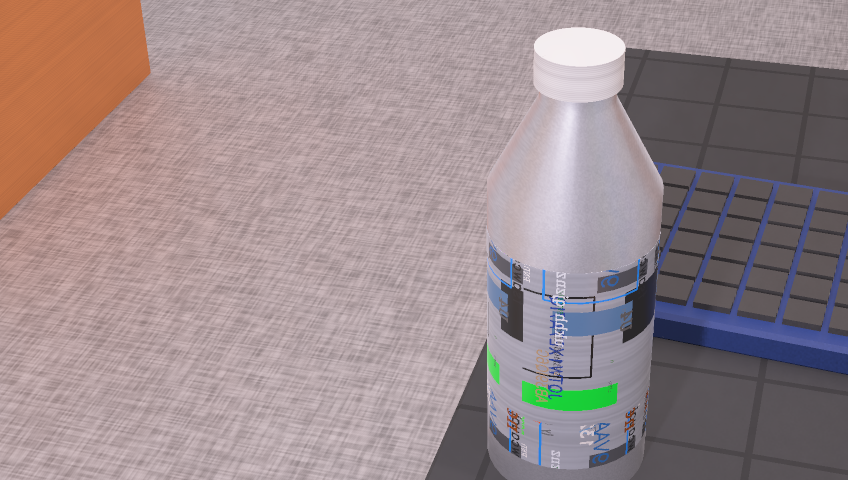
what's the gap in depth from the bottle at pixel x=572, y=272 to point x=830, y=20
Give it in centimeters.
231.7
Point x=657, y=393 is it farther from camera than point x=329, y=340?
Nope.
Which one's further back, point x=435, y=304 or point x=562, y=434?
point x=435, y=304
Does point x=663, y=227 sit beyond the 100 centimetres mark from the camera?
Nope.
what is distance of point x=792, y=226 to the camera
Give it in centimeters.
66.4
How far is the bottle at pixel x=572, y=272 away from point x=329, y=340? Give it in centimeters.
149.6
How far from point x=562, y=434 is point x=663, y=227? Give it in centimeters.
17.6
